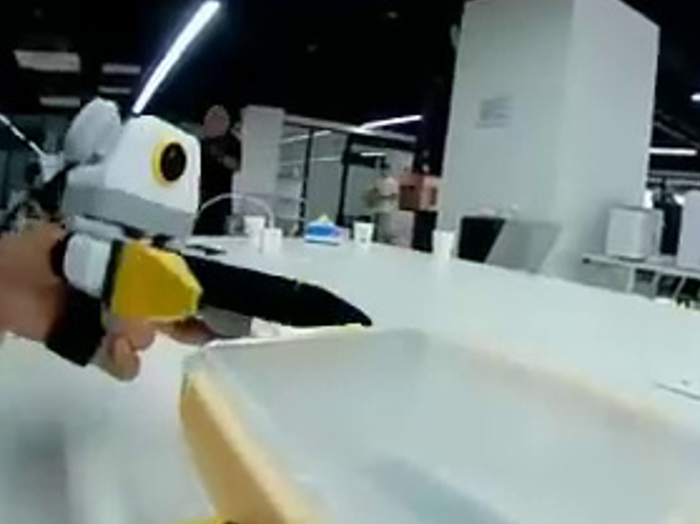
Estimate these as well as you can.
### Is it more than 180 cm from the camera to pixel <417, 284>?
Nope.

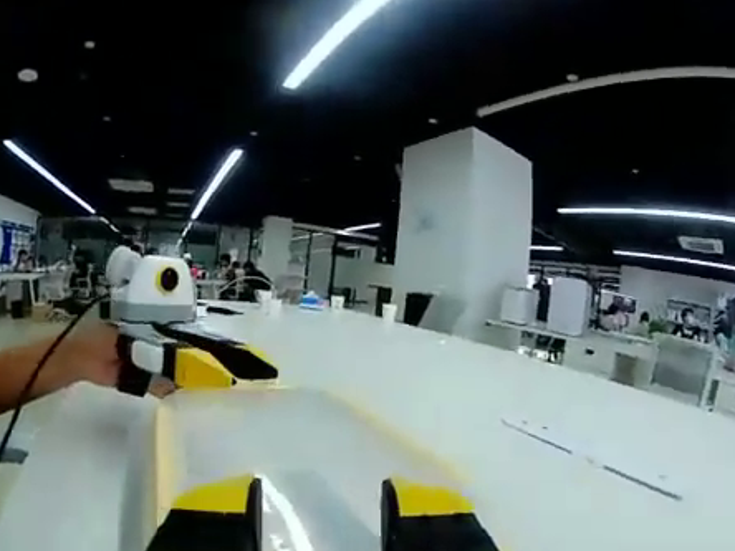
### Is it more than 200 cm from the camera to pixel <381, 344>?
Nope.

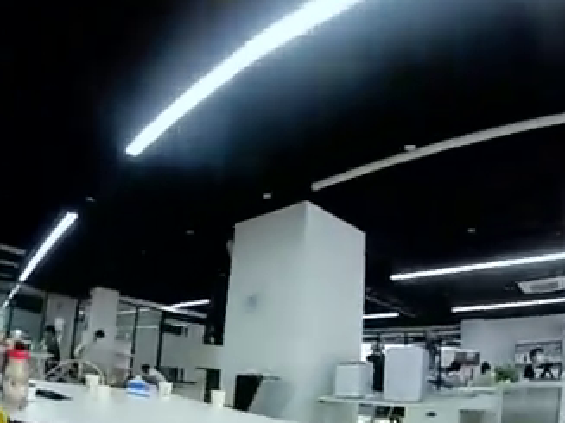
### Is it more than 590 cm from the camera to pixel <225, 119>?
Nope.

